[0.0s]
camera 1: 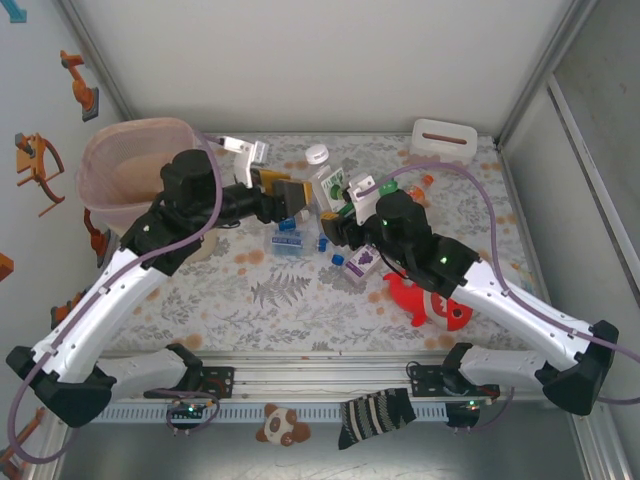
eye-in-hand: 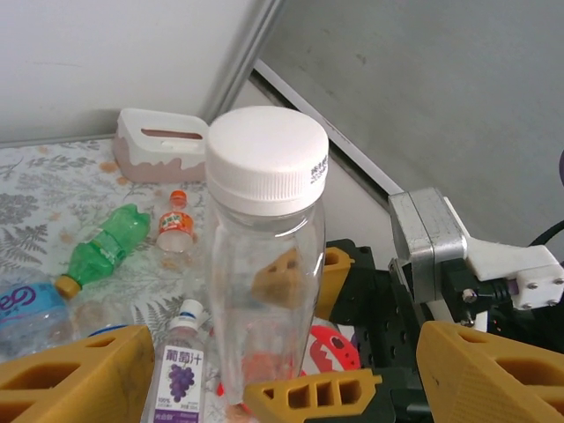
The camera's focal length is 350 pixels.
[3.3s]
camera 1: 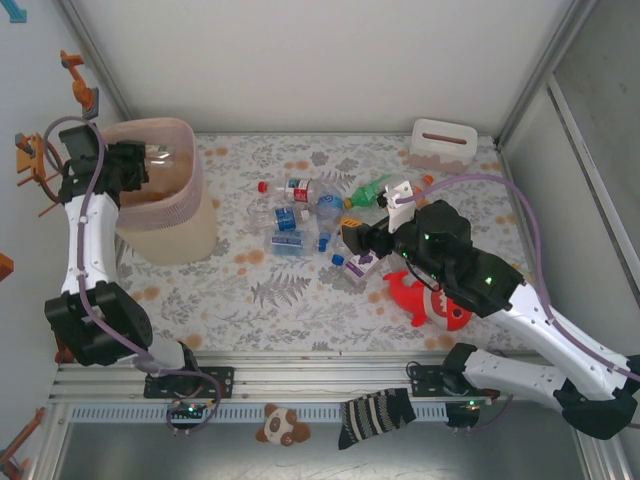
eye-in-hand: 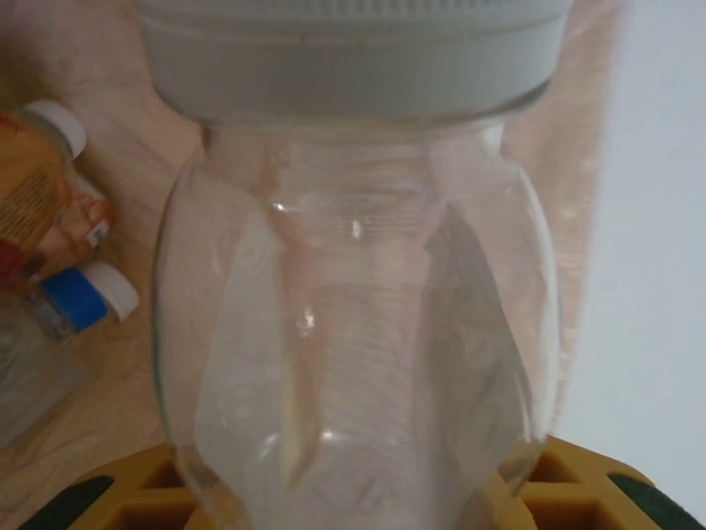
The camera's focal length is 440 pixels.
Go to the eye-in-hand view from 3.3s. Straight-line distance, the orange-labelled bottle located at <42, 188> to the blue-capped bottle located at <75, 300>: 5.7 centimetres.
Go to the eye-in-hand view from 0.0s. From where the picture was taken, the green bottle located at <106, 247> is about 47.5 centimetres away.
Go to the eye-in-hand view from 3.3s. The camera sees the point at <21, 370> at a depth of 19.8 centimetres.
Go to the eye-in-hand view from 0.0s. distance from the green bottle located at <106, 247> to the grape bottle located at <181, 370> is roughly 19.4 centimetres
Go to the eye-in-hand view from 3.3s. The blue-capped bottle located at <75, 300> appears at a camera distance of 20.7 centimetres.
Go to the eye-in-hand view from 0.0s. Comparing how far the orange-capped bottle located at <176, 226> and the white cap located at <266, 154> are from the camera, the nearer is the white cap.
